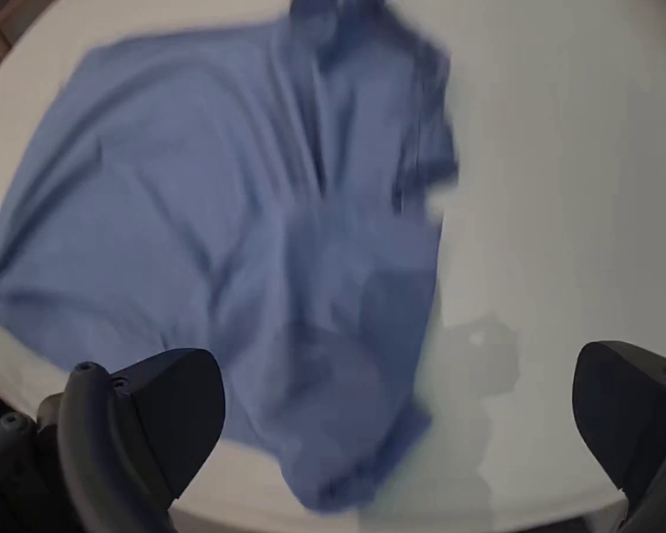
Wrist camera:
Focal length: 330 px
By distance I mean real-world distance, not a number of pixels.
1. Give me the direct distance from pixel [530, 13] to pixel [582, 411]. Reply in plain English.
The distance is about 51.6 cm.
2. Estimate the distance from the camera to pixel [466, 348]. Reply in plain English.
23.0 cm.
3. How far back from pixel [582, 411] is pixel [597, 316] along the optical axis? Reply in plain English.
It's 14.2 cm deeper.
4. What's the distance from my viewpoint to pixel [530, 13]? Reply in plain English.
31.8 cm from the camera.
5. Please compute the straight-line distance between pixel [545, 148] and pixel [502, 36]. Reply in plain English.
approx 18.4 cm
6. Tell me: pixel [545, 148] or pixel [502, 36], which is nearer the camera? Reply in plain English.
Pixel [545, 148] is closer to the camera.
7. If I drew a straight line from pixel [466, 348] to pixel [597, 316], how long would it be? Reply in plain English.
Around 11.8 cm.
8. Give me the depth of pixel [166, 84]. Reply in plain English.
It's 35.0 cm away.
